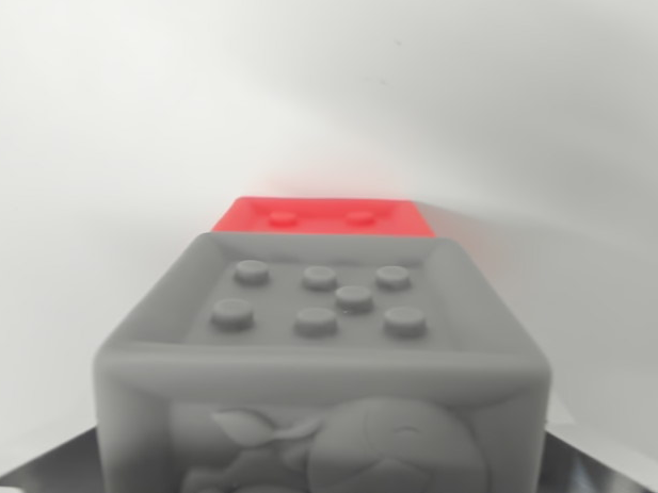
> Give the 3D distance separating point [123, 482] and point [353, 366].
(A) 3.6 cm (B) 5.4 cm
(A)
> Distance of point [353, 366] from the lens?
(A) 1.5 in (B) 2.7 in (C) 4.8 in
(B)
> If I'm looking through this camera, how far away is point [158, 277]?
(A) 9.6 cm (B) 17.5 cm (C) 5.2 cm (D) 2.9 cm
(B)
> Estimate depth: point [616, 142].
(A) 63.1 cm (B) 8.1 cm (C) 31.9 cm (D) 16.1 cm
(D)
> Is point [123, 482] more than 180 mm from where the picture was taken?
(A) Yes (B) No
(B)
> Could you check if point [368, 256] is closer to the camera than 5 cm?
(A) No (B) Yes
(A)
